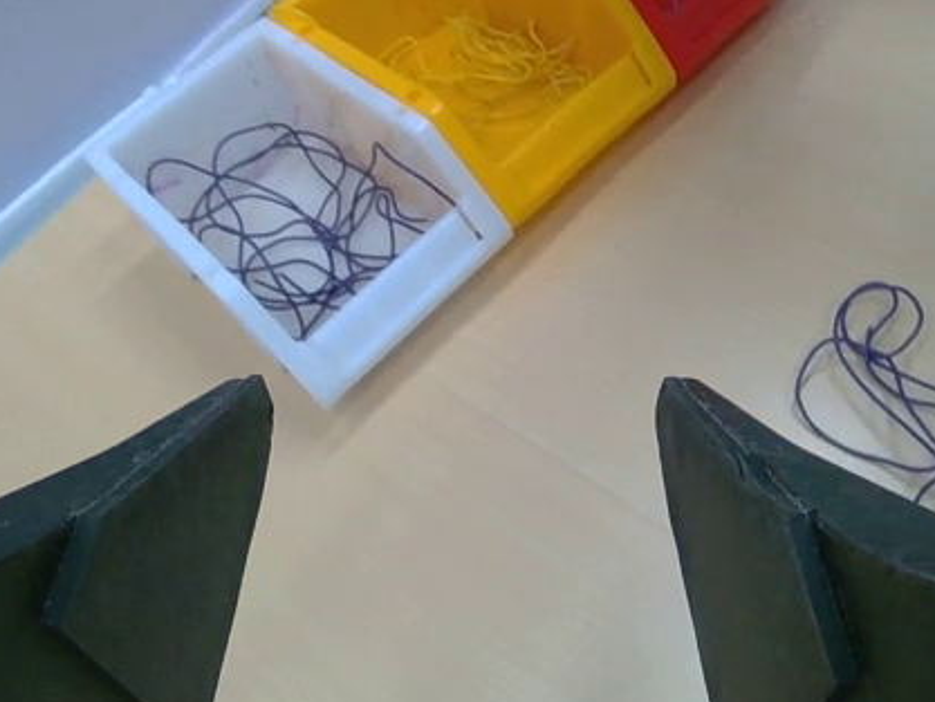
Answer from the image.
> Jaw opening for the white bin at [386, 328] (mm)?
119 millimeters.
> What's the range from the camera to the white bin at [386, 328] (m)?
0.393 meters.
